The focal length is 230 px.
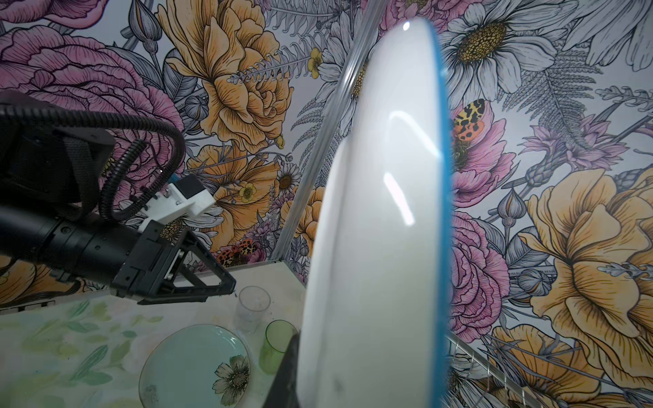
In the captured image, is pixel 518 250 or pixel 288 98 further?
pixel 288 98

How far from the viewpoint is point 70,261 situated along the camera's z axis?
20.1 cm

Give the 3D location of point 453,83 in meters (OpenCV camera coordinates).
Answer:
(0.339, -0.316, 0.581)

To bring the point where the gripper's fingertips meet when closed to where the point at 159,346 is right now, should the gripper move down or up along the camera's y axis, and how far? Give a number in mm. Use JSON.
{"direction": "down", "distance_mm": 200}

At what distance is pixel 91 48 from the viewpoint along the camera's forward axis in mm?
391

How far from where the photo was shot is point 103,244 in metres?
0.214

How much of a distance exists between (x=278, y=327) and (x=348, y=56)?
2.555ft

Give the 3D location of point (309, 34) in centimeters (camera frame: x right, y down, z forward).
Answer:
(-2.8, -46.0, 61.8)

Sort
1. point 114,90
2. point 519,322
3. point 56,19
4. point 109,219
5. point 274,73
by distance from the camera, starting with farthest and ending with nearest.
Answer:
point 274,73 > point 519,322 > point 114,90 > point 56,19 > point 109,219

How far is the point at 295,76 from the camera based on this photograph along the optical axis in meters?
0.649

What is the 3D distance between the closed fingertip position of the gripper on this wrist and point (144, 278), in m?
0.188

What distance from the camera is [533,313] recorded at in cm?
47.4

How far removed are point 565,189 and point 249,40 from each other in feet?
2.402

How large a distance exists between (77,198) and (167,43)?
0.395 metres

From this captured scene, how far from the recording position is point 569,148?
0.447 m

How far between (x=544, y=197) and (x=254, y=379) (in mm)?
725

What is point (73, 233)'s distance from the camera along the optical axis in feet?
0.666

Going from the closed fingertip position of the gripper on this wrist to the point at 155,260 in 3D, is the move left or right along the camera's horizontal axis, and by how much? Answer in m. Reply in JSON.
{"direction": "left", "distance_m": 0.154}

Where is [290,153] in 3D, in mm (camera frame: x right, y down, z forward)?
(-101, -198, 776)

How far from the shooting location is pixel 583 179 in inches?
17.12

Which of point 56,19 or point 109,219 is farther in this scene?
point 56,19

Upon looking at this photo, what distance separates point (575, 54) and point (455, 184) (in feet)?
0.980

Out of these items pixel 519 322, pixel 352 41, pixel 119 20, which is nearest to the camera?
pixel 119 20

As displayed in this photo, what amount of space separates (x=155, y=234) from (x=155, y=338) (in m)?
0.427

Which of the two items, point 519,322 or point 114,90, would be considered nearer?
point 114,90

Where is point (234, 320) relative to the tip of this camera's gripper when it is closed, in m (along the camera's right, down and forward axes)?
(-0.225, 0.207, 0.512)

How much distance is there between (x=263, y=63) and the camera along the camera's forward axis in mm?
578
